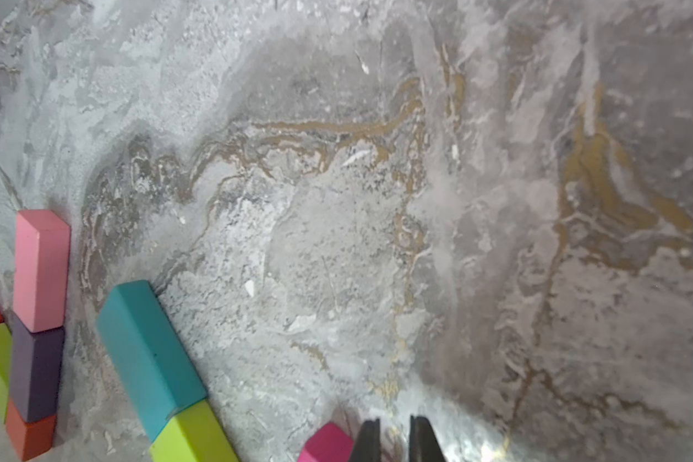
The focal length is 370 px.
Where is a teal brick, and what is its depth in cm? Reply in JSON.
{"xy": [156, 371], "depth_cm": 15.2}
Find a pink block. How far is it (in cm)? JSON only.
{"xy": [42, 231], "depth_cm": 20.0}
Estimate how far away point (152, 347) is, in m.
0.156
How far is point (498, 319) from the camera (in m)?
0.098
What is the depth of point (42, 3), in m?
0.205
